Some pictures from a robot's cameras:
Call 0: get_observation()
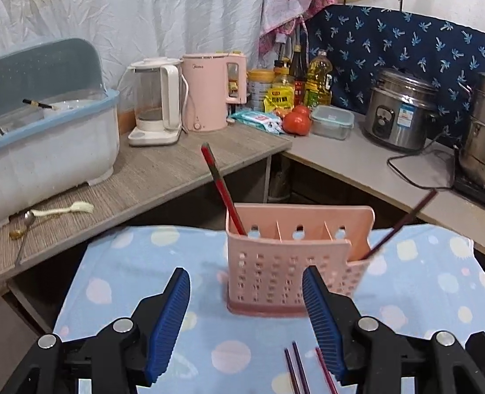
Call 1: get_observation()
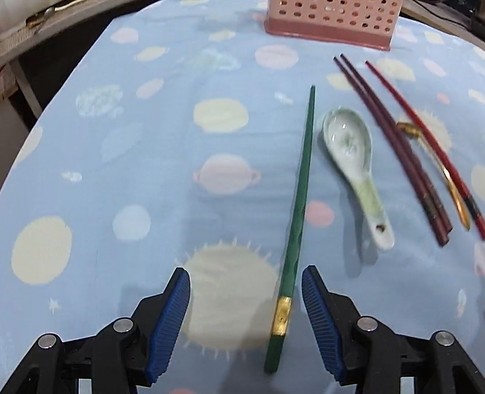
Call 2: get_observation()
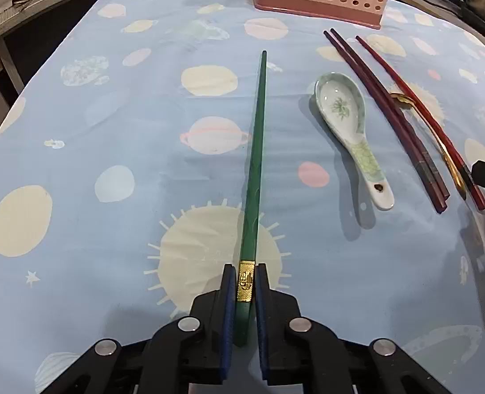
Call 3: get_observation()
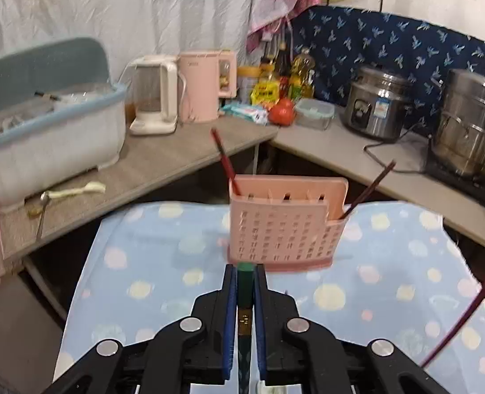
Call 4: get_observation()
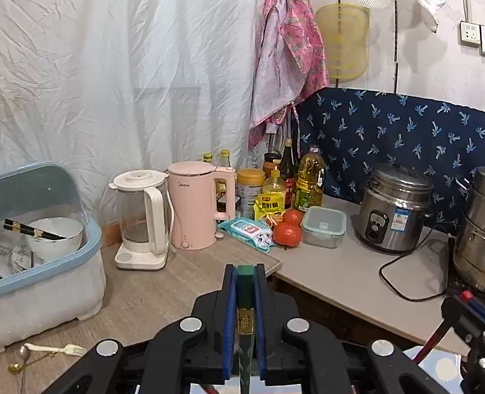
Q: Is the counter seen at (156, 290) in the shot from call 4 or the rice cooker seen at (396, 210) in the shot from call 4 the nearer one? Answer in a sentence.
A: From the camera's viewpoint, the closer of the counter seen at (156, 290) in the shot from call 4 and the rice cooker seen at (396, 210) in the shot from call 4 is the counter.
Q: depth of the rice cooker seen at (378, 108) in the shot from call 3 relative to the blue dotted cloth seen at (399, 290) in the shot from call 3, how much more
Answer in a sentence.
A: The extra depth of the rice cooker seen at (378, 108) in the shot from call 3 over the blue dotted cloth seen at (399, 290) in the shot from call 3 is 448 millimeters.
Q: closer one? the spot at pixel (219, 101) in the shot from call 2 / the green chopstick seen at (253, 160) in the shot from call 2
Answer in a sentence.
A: Comparing how far the spot at pixel (219, 101) in the shot from call 2 and the green chopstick seen at (253, 160) in the shot from call 2 are from the camera, the nearer is the green chopstick seen at (253, 160) in the shot from call 2.
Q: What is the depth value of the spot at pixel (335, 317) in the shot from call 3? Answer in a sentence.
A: The spot at pixel (335, 317) in the shot from call 3 sits 375 millimeters from the camera.
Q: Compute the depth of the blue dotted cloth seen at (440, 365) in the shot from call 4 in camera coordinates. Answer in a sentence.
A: The camera is separated from the blue dotted cloth seen at (440, 365) in the shot from call 4 by 382 millimeters.
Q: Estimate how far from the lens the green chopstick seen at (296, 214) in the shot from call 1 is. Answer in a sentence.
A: Relative to the camera, the green chopstick seen at (296, 214) in the shot from call 1 sits at a depth of 169 millimeters.
